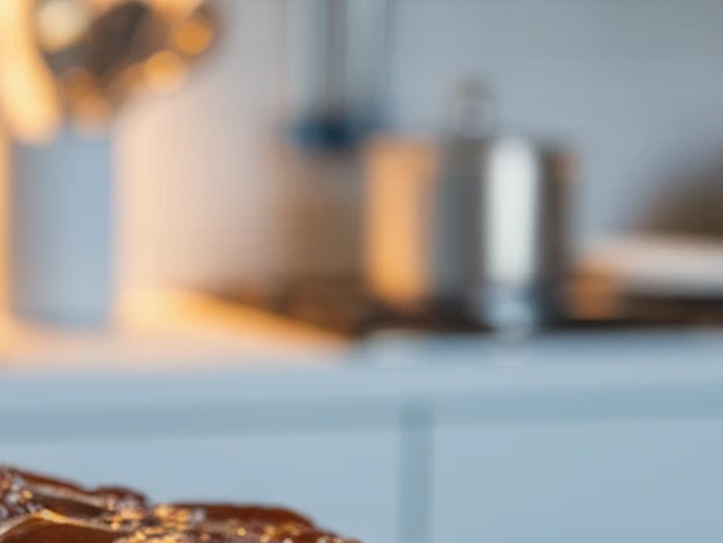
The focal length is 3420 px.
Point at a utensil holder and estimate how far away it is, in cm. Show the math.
Position in the image: (63, 230)
Edges: (63, 130), (63, 324)
Apparent size = 324 - 130 = 194 px
True size ≈ 15.3 cm
Distance = focal length * true size / apparent size = 3420 * 15.3 / 194 = 269.7 cm
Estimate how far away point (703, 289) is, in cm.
275.4
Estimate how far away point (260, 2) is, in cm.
294.2
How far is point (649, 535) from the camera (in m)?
2.584
